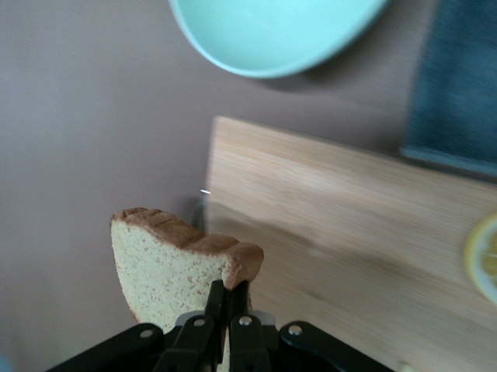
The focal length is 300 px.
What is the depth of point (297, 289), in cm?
22.2
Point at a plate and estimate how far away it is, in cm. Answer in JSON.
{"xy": [261, 39], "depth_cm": 18.1}
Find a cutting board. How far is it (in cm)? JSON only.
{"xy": [361, 232], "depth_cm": 18.7}
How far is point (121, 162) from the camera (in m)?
0.325
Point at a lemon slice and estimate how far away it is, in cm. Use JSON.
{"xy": [480, 255], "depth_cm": 15.4}
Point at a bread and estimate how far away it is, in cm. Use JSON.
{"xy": [168, 263], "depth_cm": 18.0}
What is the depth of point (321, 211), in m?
0.199
